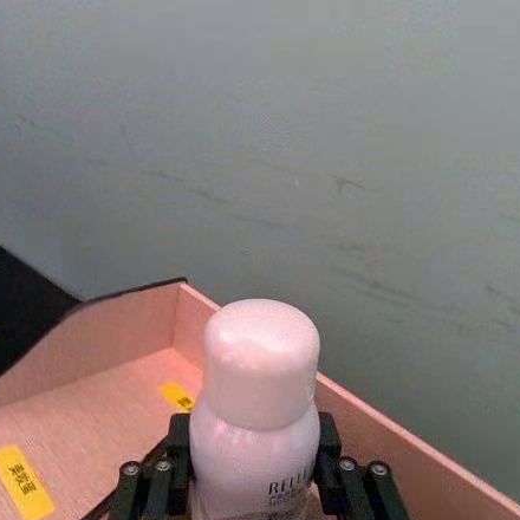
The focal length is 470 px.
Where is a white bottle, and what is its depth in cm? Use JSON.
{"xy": [254, 420], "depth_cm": 12.9}
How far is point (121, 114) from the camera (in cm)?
43.1
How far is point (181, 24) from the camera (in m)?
0.359
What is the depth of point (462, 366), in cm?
29.0
